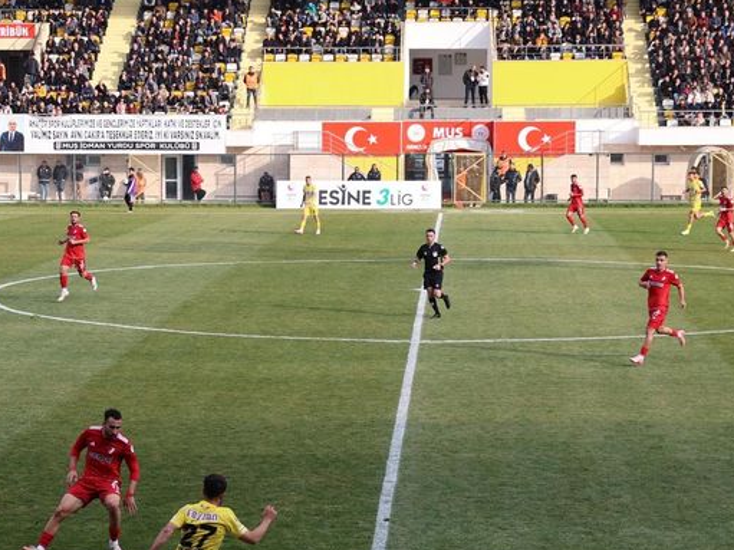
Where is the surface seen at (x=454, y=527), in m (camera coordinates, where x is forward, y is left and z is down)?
(15.54, -0.86, 2.49)

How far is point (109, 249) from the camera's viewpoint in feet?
148

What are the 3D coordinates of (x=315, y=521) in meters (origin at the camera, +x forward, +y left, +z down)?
(15.74, 0.52, 2.48)

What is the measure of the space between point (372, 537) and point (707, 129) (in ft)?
184

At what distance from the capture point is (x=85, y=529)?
1569 cm

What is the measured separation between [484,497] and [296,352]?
32.2 ft

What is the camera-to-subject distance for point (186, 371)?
957 inches

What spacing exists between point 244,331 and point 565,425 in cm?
958

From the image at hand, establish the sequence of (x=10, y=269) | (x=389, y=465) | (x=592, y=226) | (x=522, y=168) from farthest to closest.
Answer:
(x=522, y=168) → (x=592, y=226) → (x=10, y=269) → (x=389, y=465)

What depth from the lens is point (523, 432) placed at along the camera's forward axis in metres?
19.9

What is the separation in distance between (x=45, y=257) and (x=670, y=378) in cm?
2279

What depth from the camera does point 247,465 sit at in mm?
18057

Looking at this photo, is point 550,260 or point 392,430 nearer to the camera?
point 392,430

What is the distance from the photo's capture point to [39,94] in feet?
238

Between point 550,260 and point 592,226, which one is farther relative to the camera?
point 592,226

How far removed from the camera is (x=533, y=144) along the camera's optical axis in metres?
70.2

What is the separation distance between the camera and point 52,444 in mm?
19101

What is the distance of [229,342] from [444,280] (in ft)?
35.4

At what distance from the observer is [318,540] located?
15.1 m

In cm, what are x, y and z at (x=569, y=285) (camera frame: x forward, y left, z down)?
(3613, -461, 23)

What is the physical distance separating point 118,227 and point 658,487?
38094mm

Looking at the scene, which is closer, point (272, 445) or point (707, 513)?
point (707, 513)

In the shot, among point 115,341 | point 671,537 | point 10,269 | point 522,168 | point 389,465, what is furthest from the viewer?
point 522,168
